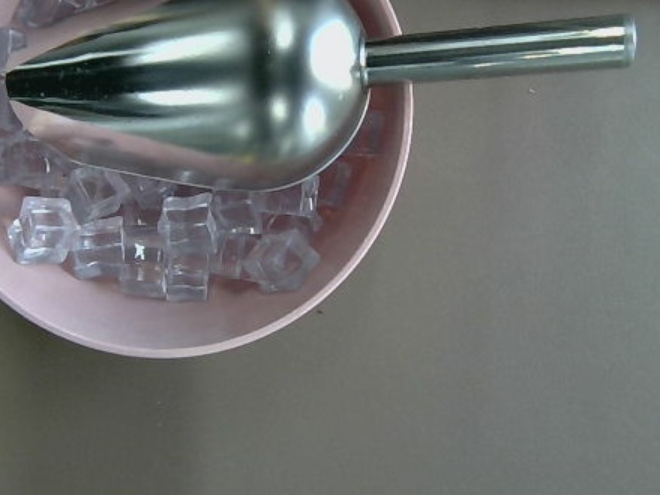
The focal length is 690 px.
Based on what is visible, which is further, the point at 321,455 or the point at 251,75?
the point at 321,455

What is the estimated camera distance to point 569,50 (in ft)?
0.81

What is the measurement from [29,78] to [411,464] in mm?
273

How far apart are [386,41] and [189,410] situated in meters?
0.22

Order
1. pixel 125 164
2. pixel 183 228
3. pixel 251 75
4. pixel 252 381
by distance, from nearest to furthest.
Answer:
pixel 251 75 < pixel 125 164 < pixel 183 228 < pixel 252 381

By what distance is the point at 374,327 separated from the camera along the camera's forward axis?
1.245ft

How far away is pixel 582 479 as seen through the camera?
1.287ft

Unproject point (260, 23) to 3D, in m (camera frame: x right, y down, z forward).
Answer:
(-0.026, -0.084, 0.255)

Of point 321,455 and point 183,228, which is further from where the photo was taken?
point 321,455

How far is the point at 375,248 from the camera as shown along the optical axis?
0.38 m

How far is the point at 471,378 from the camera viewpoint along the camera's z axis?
38.5cm

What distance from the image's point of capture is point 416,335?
1.252 feet

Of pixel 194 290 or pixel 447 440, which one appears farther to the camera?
pixel 447 440

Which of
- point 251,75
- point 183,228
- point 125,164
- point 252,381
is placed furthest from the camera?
point 252,381

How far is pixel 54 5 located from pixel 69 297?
129mm

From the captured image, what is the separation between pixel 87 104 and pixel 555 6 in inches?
10.05

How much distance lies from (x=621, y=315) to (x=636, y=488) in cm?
9.4

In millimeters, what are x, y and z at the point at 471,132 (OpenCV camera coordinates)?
(76, -62, 378)

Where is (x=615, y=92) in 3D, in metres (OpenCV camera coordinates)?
(0.154, -0.084, 0.383)

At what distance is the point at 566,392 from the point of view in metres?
0.39

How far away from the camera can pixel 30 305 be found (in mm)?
274

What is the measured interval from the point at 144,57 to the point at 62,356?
0.18 metres

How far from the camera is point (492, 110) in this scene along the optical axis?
379 mm
